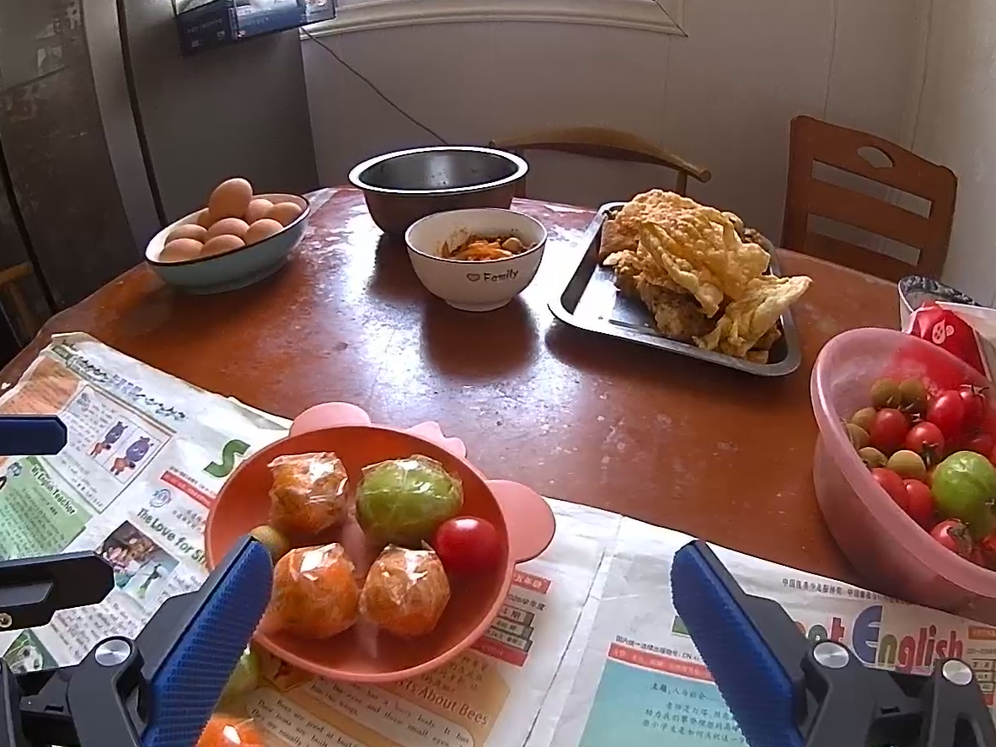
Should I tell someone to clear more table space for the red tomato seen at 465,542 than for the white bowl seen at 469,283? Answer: no
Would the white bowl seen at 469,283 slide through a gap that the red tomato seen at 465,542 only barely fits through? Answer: no
